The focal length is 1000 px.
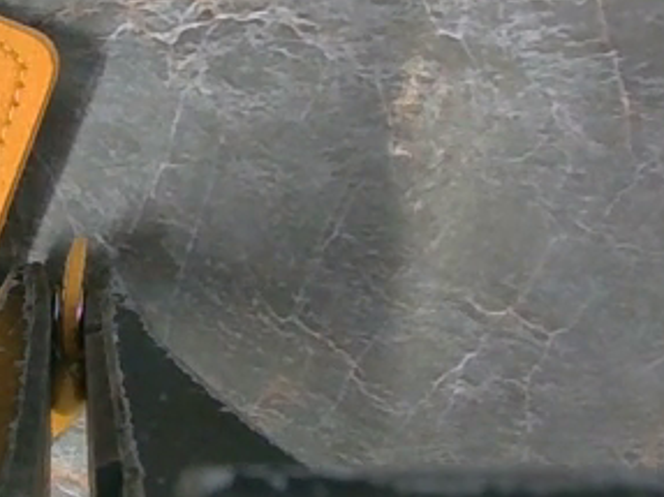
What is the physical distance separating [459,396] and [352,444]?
0.056ft

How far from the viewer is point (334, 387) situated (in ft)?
0.512

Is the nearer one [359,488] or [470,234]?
[359,488]

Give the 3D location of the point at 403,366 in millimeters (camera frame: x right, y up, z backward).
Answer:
(10, -17, -156)

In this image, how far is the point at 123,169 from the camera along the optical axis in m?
0.146

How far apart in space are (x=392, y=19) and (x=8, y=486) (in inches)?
3.71

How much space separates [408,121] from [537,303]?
0.105 ft

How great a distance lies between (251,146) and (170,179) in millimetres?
13

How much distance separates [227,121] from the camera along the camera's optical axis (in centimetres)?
14.6

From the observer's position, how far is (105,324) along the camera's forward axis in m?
0.113

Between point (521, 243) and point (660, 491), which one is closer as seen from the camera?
point (660, 491)

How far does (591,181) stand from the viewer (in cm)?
15.1

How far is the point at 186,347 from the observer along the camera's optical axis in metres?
0.153

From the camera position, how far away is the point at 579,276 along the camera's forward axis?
0.154 m

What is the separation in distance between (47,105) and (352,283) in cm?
5.2

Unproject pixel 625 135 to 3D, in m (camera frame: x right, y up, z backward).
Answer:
(0.039, 0.016, -0.149)

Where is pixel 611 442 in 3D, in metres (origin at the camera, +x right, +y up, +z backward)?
(0.038, -0.027, -0.160)

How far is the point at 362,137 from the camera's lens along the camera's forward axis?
0.147 meters

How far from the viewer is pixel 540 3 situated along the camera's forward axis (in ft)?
0.474

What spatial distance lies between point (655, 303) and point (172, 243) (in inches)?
2.68

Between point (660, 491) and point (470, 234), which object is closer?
point (660, 491)
